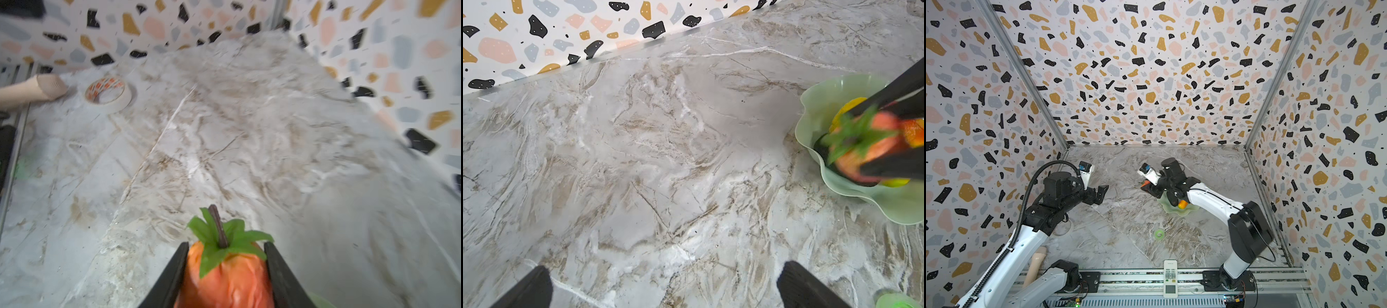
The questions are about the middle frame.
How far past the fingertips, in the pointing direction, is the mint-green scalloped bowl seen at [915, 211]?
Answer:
0.159 m along the approach axis.
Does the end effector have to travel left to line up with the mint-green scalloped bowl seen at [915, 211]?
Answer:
no
